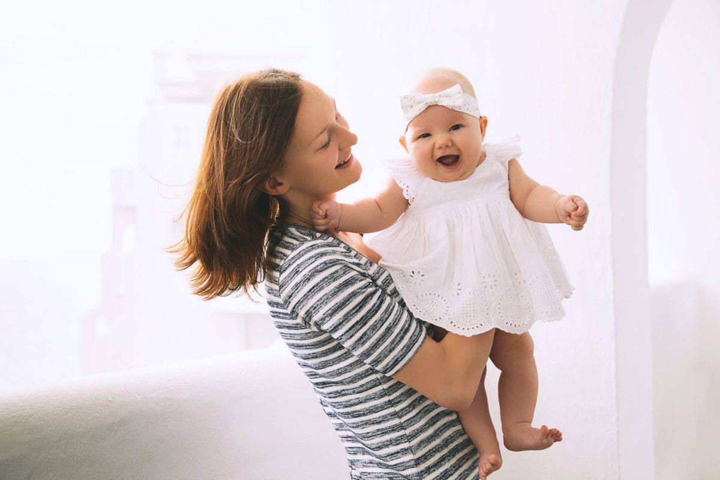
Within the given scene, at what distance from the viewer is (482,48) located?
210cm

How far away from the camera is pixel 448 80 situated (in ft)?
3.77

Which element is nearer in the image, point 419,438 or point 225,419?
point 419,438

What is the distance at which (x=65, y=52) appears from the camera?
227 inches

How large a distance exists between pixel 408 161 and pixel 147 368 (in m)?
0.75

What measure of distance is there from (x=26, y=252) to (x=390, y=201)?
5484 millimetres

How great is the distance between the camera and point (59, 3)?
19.0 ft

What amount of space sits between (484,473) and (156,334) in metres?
4.73

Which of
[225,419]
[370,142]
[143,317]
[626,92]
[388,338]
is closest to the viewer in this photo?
[388,338]

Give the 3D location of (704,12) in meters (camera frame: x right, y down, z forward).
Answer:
(1.42, -0.94, 2.57)

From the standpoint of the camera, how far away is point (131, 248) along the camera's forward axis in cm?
548

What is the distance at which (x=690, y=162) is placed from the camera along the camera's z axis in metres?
2.89

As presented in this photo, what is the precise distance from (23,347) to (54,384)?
504 cm

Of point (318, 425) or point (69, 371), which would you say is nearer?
point (318, 425)

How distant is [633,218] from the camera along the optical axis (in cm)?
194

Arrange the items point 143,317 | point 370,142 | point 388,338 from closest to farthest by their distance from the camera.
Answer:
point 388,338 < point 370,142 < point 143,317

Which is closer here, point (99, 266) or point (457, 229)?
point (457, 229)

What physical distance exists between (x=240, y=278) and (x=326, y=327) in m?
0.22

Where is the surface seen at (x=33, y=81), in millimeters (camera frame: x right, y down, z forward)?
(-2960, -1432, 5656)

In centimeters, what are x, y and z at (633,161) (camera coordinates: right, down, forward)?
(84, -24, 192)

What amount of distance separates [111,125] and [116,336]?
6.29 feet

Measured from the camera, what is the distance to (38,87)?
568 centimetres

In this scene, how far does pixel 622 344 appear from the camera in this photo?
76.4 inches
